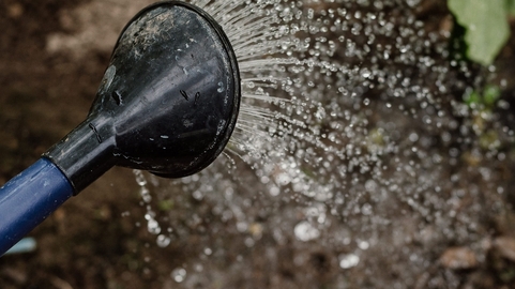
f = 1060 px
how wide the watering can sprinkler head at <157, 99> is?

roughly 89 millimetres

